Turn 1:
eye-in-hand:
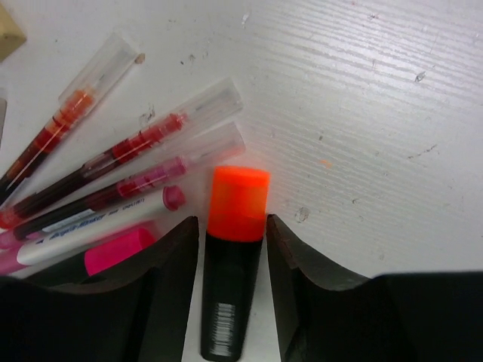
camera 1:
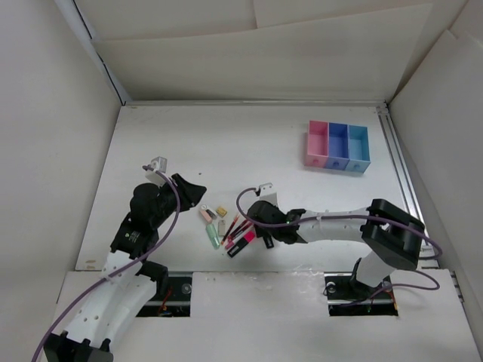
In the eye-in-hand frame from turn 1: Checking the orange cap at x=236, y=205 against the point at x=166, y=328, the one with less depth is the point at x=166, y=328.
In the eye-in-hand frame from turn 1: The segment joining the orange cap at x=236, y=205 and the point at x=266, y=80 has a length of 2.3in.
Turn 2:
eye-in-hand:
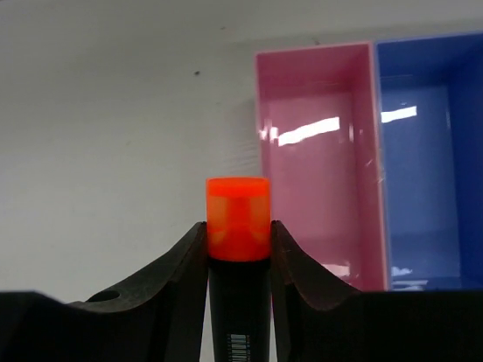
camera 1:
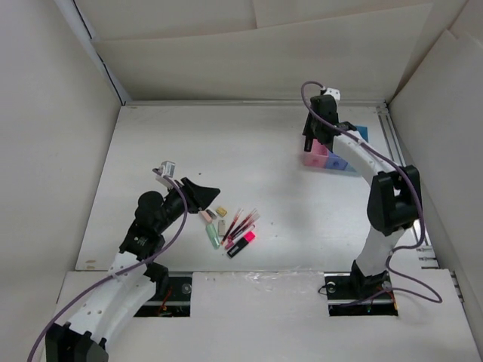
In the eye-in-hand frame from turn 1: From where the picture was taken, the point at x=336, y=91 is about 5.4in away.
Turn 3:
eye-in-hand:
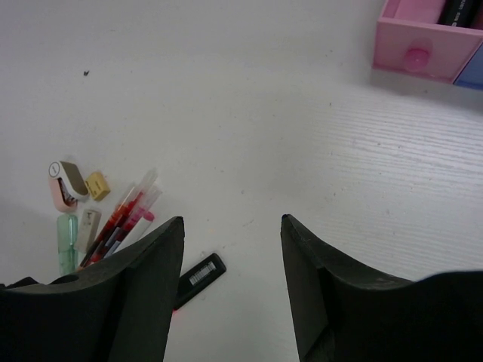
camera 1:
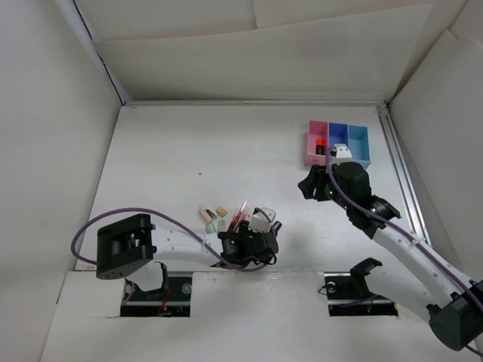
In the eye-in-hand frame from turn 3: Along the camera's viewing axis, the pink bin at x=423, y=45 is 9.3in out.
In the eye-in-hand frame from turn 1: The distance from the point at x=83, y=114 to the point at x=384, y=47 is 5.6in.
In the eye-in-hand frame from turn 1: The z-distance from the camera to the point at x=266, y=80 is 5.4in.
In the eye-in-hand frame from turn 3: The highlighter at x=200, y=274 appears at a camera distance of 12.5in.
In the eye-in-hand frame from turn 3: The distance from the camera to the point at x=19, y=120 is 18.6in.
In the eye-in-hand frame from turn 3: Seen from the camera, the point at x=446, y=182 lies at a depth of 10.3in.
